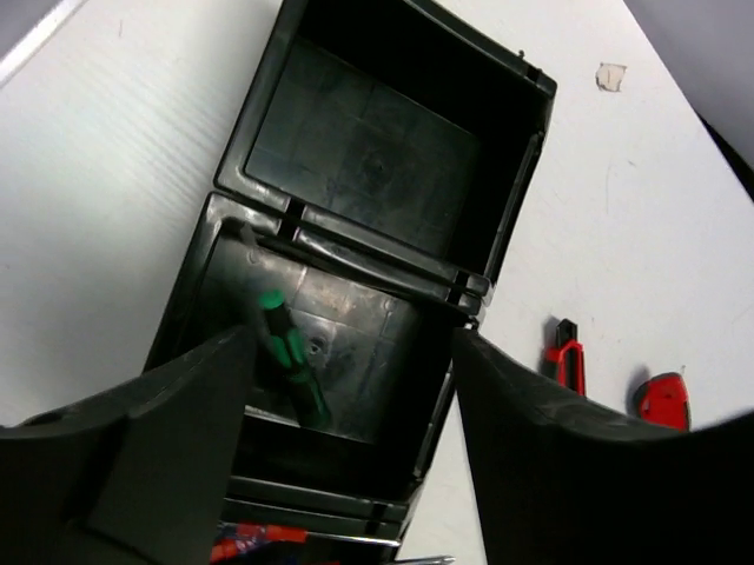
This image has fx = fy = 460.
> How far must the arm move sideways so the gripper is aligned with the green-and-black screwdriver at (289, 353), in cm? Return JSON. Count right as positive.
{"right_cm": -3.4}
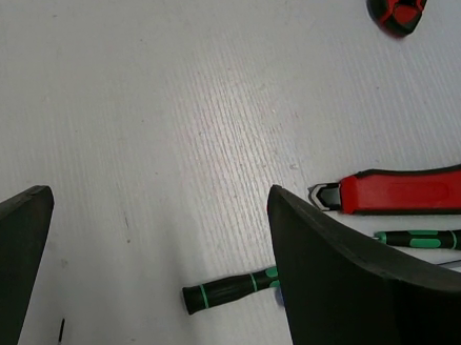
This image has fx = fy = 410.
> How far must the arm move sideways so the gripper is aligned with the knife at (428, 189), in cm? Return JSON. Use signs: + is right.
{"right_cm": 18.1}
